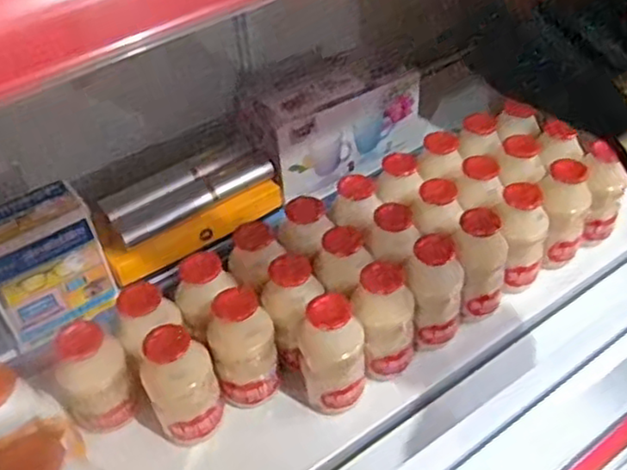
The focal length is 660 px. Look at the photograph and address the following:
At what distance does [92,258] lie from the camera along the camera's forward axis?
1.727 ft

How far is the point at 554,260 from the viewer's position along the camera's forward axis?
561 mm

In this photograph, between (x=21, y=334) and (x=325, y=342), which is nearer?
(x=325, y=342)

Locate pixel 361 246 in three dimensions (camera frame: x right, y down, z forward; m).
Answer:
(0.036, 0.009, 0.498)

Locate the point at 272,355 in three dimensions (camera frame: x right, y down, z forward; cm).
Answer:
(-2.9, 8.7, 47.5)

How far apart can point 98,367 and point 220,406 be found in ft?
0.28

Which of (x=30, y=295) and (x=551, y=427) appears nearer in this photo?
(x=30, y=295)

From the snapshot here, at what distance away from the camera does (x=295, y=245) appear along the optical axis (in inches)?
19.61

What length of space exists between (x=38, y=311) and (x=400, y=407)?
0.29 metres

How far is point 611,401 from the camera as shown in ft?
2.68

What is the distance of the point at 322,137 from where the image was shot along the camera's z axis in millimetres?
619

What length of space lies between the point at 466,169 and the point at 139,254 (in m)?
0.28

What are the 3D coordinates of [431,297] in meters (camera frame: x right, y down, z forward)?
(0.086, 0.045, 0.480)

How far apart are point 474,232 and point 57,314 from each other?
333 millimetres

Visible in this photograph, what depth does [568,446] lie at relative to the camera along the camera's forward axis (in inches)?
34.93

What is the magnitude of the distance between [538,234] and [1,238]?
406 millimetres

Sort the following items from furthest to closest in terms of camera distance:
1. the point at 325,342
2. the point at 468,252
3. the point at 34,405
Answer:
the point at 468,252
the point at 325,342
the point at 34,405

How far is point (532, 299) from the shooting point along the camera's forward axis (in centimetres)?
55.4

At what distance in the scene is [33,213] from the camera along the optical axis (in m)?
0.50

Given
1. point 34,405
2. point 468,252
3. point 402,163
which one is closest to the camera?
point 34,405

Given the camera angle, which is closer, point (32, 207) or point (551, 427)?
point (32, 207)

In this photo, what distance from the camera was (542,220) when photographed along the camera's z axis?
1.687 ft
